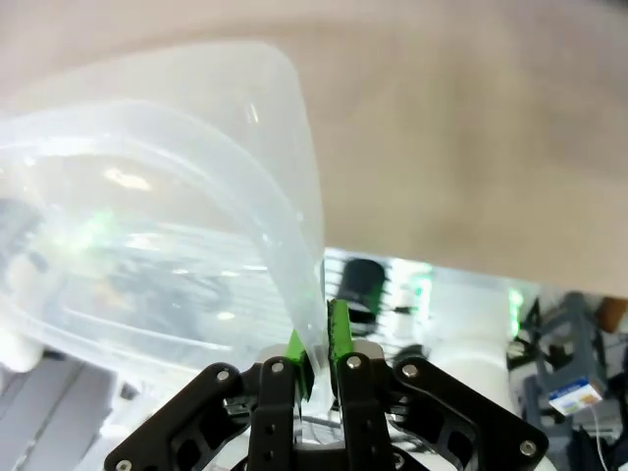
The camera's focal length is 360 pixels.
depth to the spot at pixel [567, 15] ... 172 mm
nearest to cam (the spot at pixel [574, 422]|the spot at pixel [512, 229]) ... the spot at pixel [512, 229]
Distance (the spot at pixel [334, 128], the spot at pixel [371, 452]) ... 263 mm
straight-line distance the spot at pixel [249, 83] to the spot at pixel [567, 15] ... 264 mm
the spot at pixel [371, 452]-the spot at pixel [386, 130] closer to camera ... the spot at pixel [371, 452]
